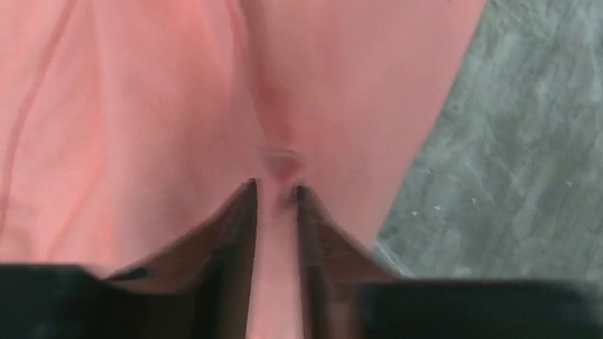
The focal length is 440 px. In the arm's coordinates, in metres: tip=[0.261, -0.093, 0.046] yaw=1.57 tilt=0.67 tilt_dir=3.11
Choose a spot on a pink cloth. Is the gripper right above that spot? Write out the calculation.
Pink cloth: pixel (159, 38)
Where the gripper would land: (278, 168)
Offset right in the picture ≈ -0.046 m
Offset up in the picture ≈ 0.052 m
Picture right, in the arm's axes = (cos(yaw), sin(yaw)) = (cos(1.57), sin(1.57)) = (0.001, 1.000)
Picture up, in the arm's axes = (-sin(yaw), cos(yaw)) = (-1.000, 0.001)
Move = offset right × picture right + offset up × picture up = -0.046 × (0.001, 1.000) + 0.052 × (-1.000, 0.001) = (-0.052, -0.046) m
New position = tip + move = (0.261, -0.093) + (-0.052, -0.046) = (0.209, -0.139) m
Length of the move = √((-0.052)² + (-0.046)²) = 0.069 m
Lined up (within 0.02 m)? 0.069 ≥ 0.02, so no
